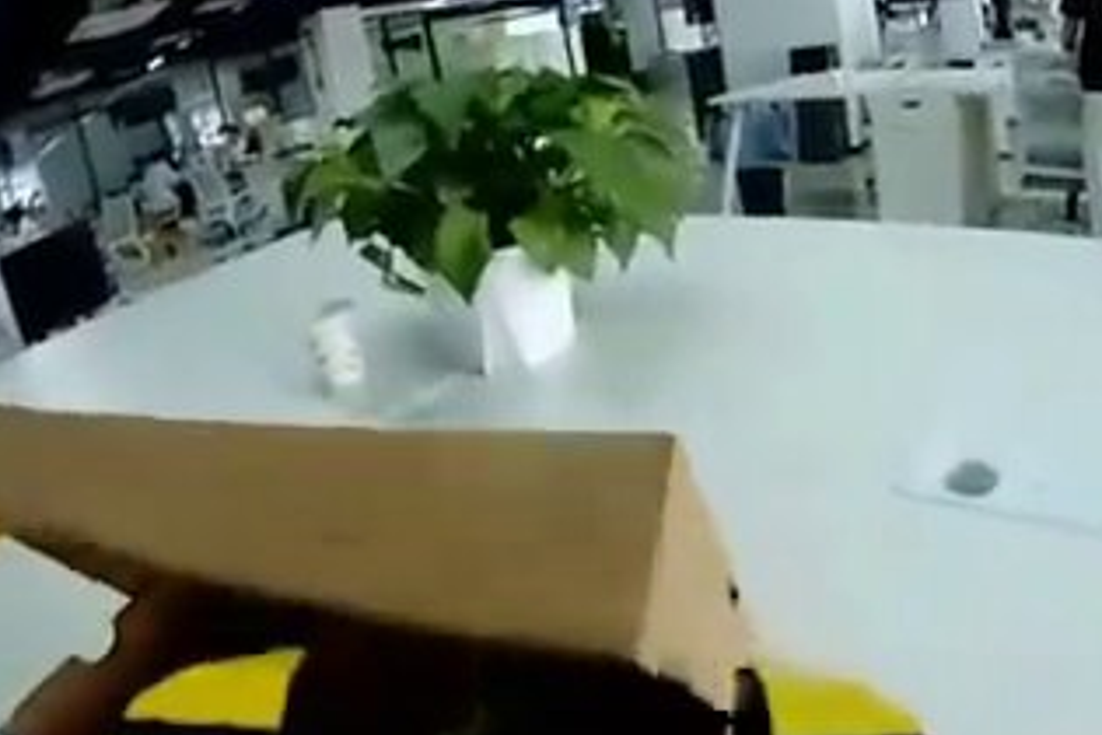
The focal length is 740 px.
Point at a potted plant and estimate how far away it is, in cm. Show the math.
Position in the image: (484, 183)
Edges: (411, 85), (591, 277)
Apparent size = sqrt((591 - 411)^2 + (277 - 85)^2) = 263 px
True size ≈ 23.4 cm
Depth = focal length * true size / apparent size = 740 * 23.4 / 263 = 65.8 cm
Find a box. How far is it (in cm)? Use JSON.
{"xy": [516, 614], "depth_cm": 10.8}
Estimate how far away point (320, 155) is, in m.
0.673
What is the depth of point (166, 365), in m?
0.989
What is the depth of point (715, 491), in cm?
47.3
